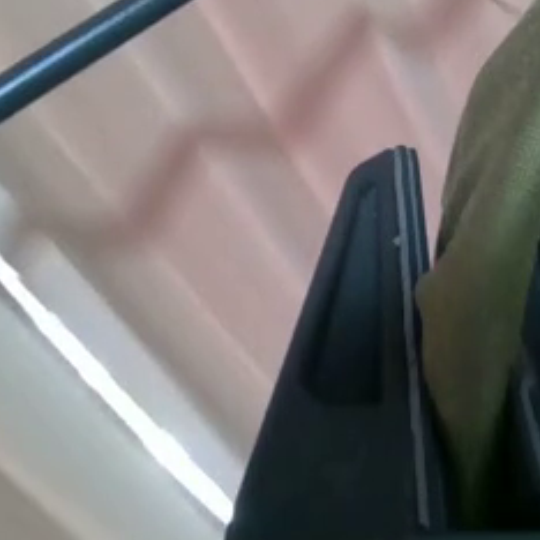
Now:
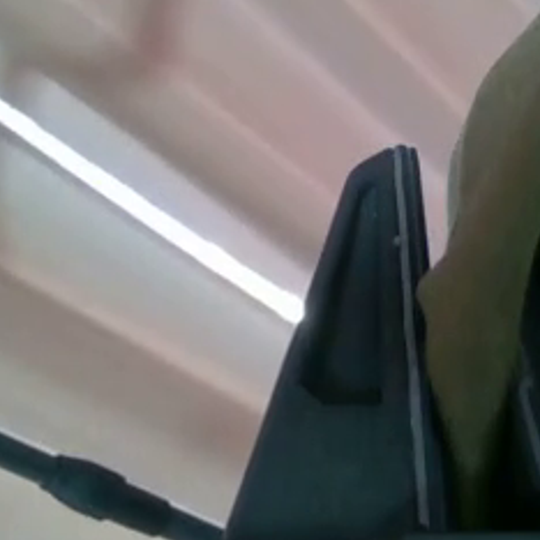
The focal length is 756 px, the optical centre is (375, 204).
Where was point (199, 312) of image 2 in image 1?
[120, 486]
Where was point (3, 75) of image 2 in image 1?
[11, 234]
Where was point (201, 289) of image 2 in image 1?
[130, 464]
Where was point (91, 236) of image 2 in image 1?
[37, 394]
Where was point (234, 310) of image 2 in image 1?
[156, 490]
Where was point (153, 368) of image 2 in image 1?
[54, 536]
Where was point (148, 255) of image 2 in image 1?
[88, 421]
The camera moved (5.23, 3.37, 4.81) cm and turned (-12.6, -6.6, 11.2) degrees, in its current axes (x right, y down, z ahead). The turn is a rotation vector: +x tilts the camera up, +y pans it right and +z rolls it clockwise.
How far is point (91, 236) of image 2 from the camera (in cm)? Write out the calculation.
In image 1: (37, 394)
Lens distortion: small
Without the rotation = (37, 394) rotated by (12.6, 6.6, -11.2) degrees = (171, 269)
Shift in x = 171 − 91 = 80 px
Pixels from centre = 171 − 375 = -204 px
Depth = (focal length × move right − pixels from centre × move ahead) ÷ shift = (756 × 5.23 − (-204) × 4.81) ÷ 80 = (3953.88 − (-981.24)) ÷ 80 = 4935.12 ÷ 80 = 61.7 cm
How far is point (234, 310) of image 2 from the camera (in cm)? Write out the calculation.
In image 1: (156, 490)
Lens distortion: small
Without the rotation = (156, 490) rotated by (12.6, 6.6, -11.2) degrees = (296, 334)
Shift in x = 296 − 234 = 62 px
Pixels from centre = 296 − 375 = -79 px
Depth = (focal length × move right − pixels from centre × move ahead) ÷ shift = (756 × 5.23 − (-79) × 4.81) ÷ 62 = (3953.88 − (-379.99)) ÷ 62 = 4333.87 ÷ 62 = 69.9 cm
